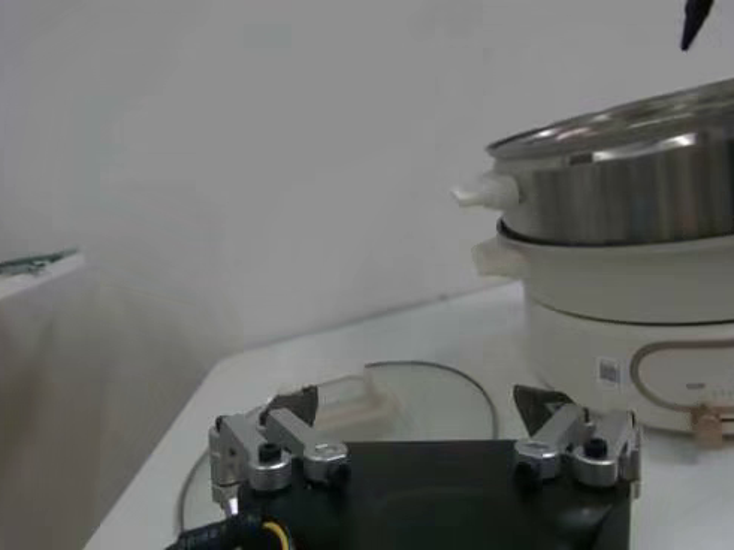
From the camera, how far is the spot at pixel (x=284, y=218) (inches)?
28.4 inches

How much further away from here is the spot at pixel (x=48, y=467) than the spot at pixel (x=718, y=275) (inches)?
22.6 inches

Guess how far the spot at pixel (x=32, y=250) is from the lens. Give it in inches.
29.4 inches

